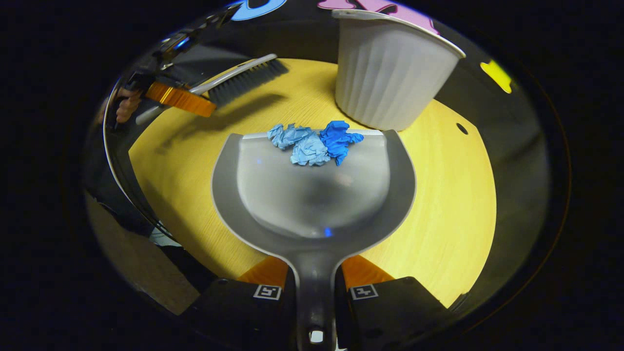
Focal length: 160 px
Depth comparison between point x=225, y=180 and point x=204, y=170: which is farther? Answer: Point x=204, y=170
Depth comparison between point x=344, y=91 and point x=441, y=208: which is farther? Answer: Point x=344, y=91
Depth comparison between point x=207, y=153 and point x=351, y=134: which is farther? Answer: Point x=207, y=153
